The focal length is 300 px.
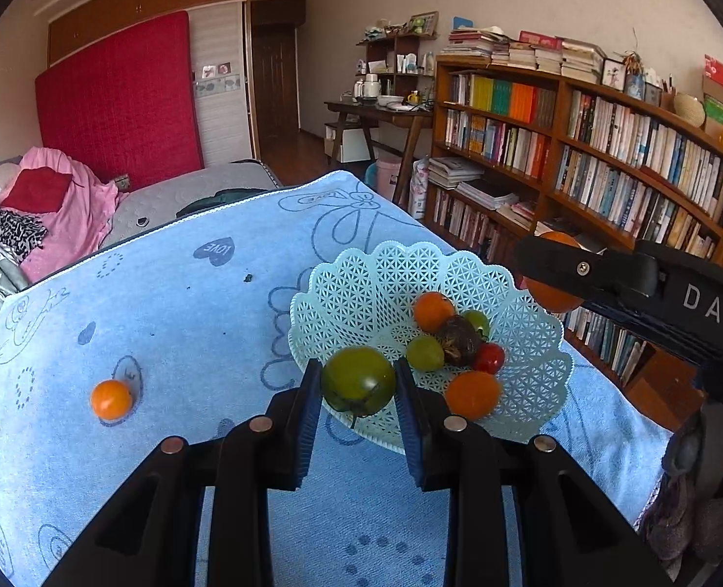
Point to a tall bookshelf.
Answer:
(608, 160)

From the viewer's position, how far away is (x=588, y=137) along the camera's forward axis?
32.95 inches

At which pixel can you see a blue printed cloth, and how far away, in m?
(190,310), 0.294 m

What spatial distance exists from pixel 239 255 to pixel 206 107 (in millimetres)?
3110

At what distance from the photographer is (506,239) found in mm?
1431

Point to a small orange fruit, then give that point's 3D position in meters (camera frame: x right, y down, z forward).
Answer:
(111, 399), at (-0.211, 0.091, 0.176)

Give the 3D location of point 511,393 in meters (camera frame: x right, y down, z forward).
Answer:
(0.117, 0.078, 0.205)

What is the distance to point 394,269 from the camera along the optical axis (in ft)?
0.964

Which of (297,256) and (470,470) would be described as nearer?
(470,470)

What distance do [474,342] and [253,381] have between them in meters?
0.183

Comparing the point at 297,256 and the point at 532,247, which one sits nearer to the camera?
the point at 532,247

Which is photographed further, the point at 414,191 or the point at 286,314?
the point at 414,191

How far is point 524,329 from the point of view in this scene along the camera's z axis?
241 mm

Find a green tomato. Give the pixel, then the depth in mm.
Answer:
(359, 381), 109 mm

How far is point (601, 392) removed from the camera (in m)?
0.214

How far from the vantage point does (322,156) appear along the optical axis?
3363 millimetres

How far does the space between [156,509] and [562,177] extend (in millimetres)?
1466

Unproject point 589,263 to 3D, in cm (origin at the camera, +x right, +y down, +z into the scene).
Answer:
(8.1, -1.0, 8.4)

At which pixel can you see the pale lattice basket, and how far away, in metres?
[361,286], 0.279 metres

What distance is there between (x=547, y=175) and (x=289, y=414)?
4.551ft

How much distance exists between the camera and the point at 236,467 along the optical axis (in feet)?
0.199

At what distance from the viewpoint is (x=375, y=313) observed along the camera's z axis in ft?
0.915
